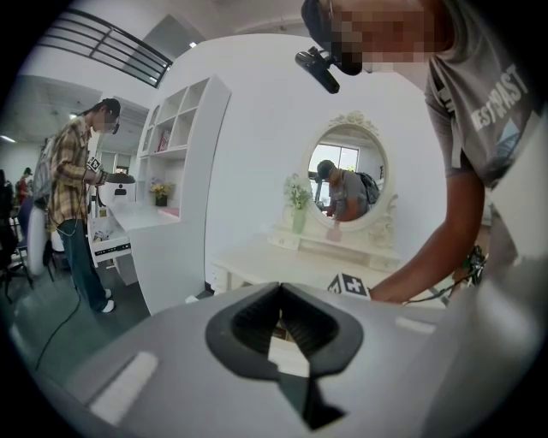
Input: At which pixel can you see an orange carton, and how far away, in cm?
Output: This image doesn't seem to have an orange carton in it.
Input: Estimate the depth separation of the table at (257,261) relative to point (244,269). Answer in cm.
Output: ~7.4 cm
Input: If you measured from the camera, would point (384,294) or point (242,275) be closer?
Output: point (384,294)
